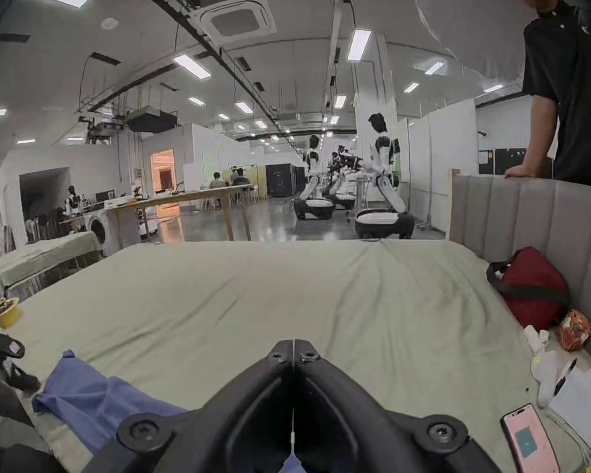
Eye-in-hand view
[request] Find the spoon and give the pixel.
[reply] not in this picture
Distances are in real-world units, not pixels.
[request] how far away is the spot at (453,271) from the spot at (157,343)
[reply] 89.5 cm
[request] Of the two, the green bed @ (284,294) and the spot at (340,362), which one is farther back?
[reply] the green bed @ (284,294)
